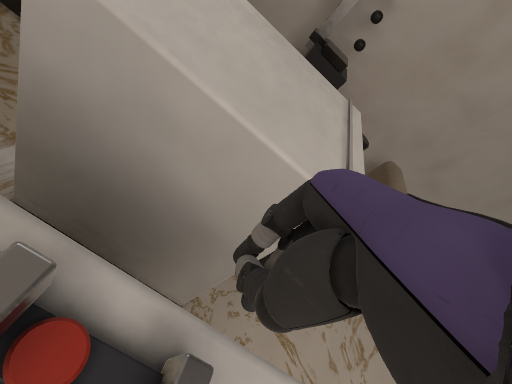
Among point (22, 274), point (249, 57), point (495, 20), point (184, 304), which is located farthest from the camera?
point (495, 20)

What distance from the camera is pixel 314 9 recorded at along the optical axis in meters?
2.040

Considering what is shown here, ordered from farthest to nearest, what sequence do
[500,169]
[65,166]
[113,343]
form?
[500,169], [65,166], [113,343]

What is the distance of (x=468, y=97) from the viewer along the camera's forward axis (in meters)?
2.119

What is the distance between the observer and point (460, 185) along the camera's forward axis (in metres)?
2.574

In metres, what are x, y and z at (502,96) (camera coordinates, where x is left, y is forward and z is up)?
(-1.895, 2.056, 0.734)

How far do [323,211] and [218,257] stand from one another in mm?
710

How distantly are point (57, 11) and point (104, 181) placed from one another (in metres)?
0.379

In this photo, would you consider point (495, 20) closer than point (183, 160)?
No

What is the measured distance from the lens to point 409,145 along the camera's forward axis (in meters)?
2.472

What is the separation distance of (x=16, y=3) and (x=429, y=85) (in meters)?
2.674

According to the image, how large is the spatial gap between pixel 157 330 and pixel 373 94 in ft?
8.359

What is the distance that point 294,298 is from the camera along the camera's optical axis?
0.291 feet

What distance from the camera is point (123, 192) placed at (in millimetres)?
710

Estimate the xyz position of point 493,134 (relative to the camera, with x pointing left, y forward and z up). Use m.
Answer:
(-1.982, 2.231, 0.480)

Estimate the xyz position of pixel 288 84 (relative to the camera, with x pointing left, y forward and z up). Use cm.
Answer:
(-8.7, 71.8, 28.9)

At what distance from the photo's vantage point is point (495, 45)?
1.886 metres

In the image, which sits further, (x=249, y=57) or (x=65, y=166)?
(x=65, y=166)

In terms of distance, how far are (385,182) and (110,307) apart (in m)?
2.319

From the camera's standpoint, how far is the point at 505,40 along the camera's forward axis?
1.856m

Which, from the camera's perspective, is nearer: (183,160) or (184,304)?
(183,160)

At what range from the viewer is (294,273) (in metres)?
0.088

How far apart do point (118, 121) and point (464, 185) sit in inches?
119.66
